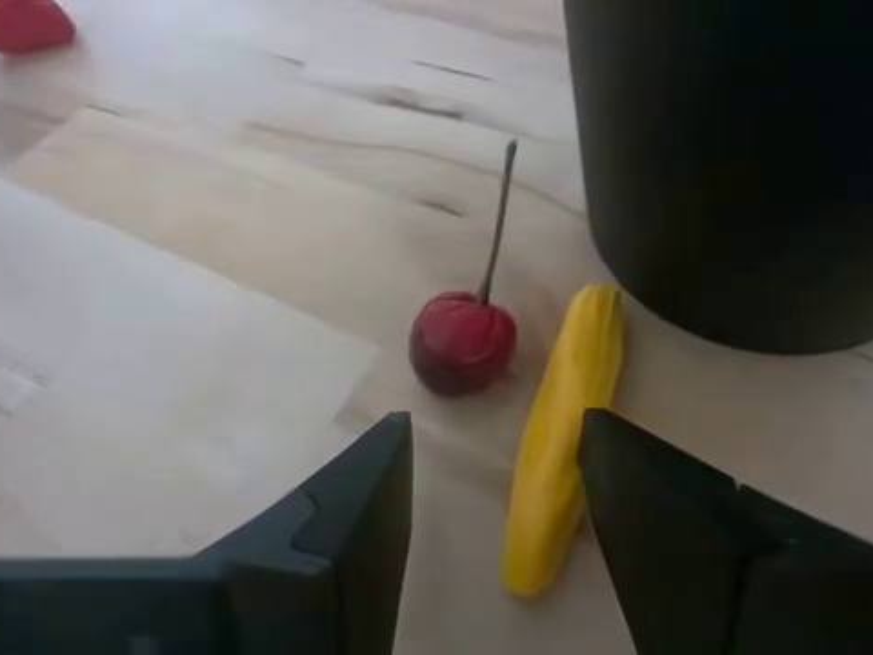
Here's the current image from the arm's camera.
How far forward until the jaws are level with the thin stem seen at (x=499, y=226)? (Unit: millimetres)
57mm.

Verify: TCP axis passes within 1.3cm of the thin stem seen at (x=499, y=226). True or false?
False.

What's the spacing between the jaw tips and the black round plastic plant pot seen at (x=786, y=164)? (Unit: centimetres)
6.3cm.

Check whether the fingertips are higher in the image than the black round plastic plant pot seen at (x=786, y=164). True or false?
False.

